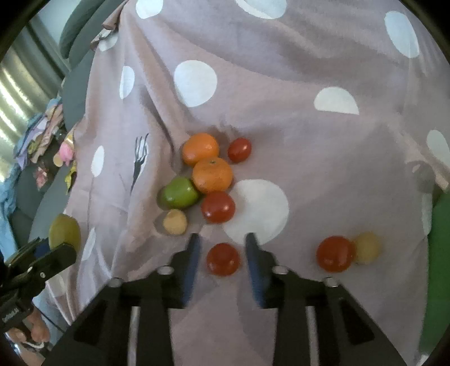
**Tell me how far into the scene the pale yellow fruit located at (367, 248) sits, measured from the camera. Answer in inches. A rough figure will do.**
4 in.

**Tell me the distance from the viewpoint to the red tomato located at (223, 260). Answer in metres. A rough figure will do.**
0.13 m.

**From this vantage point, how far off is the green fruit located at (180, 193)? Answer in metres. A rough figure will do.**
0.17 m.

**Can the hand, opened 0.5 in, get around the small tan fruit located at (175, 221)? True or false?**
False.

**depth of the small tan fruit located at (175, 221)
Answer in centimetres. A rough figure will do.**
17 cm.

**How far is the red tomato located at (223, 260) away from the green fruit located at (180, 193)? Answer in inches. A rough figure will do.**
3 in.

